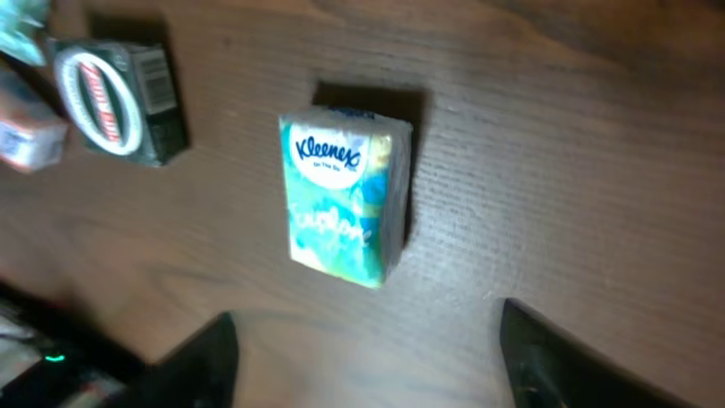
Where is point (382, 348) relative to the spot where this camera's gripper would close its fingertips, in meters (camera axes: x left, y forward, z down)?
(-0.015, 0.136, 0.057)

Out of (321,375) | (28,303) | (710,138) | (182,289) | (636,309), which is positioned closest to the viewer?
(710,138)

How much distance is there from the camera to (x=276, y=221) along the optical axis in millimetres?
218

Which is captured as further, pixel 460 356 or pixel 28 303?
pixel 28 303

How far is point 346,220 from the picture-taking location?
0.502 ft

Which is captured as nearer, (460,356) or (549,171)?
(549,171)

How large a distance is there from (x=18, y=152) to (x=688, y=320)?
1.266ft

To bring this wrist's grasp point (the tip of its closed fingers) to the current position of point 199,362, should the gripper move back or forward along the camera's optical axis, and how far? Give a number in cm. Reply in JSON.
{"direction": "back", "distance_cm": 2.6}

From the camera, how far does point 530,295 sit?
0.557ft

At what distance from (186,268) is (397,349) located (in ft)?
0.565

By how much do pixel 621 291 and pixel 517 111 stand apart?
0.088 meters

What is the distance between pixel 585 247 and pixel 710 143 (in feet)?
0.175

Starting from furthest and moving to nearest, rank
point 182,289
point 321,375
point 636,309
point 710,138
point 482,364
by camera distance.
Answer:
point 182,289, point 321,375, point 482,364, point 636,309, point 710,138

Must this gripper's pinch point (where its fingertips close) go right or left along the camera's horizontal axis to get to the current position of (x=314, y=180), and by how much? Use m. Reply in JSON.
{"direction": "left", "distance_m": 0.018}

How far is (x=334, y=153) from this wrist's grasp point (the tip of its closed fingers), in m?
0.073

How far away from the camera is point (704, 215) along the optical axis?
12.7 cm

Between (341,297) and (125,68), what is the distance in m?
0.168

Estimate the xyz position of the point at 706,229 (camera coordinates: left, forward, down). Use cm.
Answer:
(-12.3, 12.9, 1.0)

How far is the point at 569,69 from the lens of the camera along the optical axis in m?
0.124

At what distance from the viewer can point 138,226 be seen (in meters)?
0.285

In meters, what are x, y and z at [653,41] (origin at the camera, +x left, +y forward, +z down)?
(-0.090, 0.112, -0.050)

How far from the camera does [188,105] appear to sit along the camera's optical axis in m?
0.205

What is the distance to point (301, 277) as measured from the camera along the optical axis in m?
0.231

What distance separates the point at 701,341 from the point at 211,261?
0.272 meters

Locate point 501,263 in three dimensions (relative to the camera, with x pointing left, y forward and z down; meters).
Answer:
(-0.065, 0.169, 0.028)

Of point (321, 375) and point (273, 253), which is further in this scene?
point (321, 375)

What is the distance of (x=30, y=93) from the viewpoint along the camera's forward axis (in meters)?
0.249
